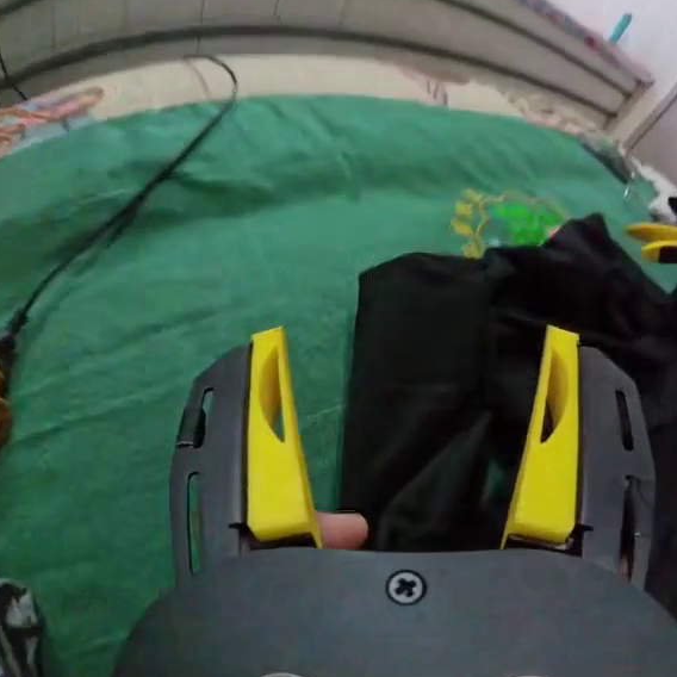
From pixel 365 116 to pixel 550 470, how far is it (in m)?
0.451

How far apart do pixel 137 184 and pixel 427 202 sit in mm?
295

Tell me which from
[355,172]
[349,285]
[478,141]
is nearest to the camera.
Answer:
[349,285]

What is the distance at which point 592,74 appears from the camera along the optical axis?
1151 millimetres

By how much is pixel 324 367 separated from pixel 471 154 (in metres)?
0.380

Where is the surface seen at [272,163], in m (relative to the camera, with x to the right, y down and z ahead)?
(-0.073, -0.172, 0.310)

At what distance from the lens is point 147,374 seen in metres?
0.205

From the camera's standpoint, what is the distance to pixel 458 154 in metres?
0.392

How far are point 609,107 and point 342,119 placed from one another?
249.2 cm

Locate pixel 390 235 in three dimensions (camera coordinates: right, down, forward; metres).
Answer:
(0.047, -0.098, 0.305)

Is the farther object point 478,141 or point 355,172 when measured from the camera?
point 478,141

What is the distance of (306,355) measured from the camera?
0.752 feet

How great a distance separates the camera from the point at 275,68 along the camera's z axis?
447 mm

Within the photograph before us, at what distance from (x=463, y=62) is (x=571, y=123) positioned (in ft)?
2.078

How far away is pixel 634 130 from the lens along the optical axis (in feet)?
4.656

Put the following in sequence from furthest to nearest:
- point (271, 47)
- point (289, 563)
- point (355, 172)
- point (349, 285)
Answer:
point (271, 47) > point (355, 172) > point (349, 285) > point (289, 563)

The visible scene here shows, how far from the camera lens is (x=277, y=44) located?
0.811 meters

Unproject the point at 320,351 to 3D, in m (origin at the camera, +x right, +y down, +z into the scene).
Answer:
(-0.013, 0.008, 0.232)

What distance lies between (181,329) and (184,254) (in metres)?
0.070

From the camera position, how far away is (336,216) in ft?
1.007

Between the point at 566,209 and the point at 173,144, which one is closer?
the point at 173,144

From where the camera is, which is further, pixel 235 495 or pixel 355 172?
pixel 355 172

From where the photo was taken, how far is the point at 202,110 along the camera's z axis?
0.326m
